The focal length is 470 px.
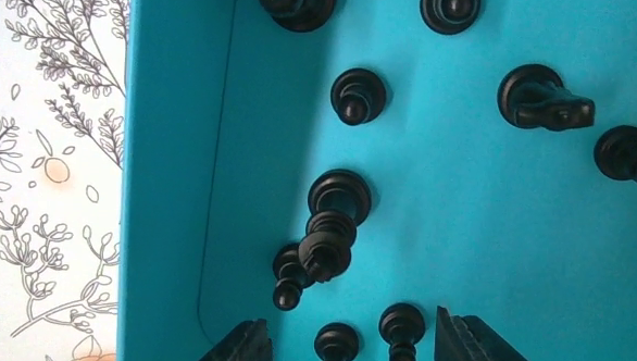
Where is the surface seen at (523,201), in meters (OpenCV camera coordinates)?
(0.063, 0.006, 0.138)

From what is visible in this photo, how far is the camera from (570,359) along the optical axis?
6.07 inches

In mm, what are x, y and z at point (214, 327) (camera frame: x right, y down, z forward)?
(-38, 54, 174)

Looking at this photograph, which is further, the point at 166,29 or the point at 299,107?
the point at 299,107

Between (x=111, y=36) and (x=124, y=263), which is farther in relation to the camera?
(x=111, y=36)

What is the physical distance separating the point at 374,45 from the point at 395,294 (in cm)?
8.2

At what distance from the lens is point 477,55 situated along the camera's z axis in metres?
0.12

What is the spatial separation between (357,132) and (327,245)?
42 mm

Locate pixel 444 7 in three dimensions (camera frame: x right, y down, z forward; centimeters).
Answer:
(2.8, -3.9, 10.3)

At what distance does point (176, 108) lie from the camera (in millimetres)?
108

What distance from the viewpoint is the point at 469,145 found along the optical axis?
13.5 centimetres

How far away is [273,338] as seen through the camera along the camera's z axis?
0.562 ft

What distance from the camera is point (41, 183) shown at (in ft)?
0.55

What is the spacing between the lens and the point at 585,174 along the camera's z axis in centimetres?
13.2

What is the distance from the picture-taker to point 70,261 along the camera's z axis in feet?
0.59

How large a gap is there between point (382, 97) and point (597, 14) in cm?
6.0

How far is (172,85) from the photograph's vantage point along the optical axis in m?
0.10

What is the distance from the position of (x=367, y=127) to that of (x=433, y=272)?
0.05 meters

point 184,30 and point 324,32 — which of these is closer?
point 184,30

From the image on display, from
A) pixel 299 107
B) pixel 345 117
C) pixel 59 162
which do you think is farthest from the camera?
pixel 59 162

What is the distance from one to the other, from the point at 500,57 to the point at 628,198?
0.06 m

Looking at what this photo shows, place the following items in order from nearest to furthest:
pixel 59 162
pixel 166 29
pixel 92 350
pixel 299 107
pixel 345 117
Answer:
pixel 166 29 < pixel 345 117 < pixel 299 107 < pixel 59 162 < pixel 92 350

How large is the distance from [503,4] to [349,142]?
5.7 cm
